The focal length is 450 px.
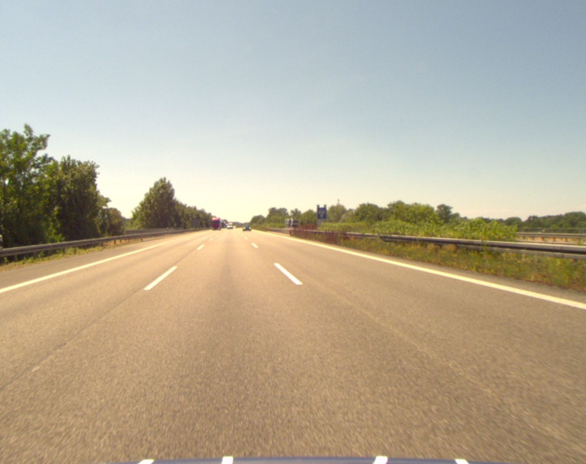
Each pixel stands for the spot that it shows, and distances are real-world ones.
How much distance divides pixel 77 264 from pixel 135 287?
9.67 m

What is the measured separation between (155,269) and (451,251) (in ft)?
33.9

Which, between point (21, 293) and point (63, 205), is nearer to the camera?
point (21, 293)

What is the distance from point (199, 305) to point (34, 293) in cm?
522

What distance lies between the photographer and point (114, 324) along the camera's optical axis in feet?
24.4

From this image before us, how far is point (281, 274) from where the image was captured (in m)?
14.3

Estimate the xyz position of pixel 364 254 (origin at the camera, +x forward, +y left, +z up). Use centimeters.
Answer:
(2129, -302, -103)

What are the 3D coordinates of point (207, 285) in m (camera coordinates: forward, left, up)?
(12.14, 2.42, -1.46)

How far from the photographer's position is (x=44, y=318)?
26.2 ft

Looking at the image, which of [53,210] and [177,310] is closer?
[177,310]

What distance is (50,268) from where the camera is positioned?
17.8 metres

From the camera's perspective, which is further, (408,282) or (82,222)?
(82,222)

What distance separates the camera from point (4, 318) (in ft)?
26.0

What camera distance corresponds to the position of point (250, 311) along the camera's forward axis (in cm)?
843

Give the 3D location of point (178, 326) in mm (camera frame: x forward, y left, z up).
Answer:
(7264, 1923, -1556)

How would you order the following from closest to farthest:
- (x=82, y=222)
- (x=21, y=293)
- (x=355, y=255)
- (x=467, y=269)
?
1. (x=21, y=293)
2. (x=467, y=269)
3. (x=355, y=255)
4. (x=82, y=222)

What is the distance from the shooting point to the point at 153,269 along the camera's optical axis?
16.4 m

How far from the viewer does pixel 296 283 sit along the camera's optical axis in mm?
12360

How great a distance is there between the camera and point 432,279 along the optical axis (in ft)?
42.1

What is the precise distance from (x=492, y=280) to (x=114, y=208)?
44.4 meters

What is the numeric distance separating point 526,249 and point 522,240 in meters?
2.72

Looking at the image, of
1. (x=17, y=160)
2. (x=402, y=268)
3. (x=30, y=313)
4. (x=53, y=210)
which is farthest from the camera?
(x=53, y=210)

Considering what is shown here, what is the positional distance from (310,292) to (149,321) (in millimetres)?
4152
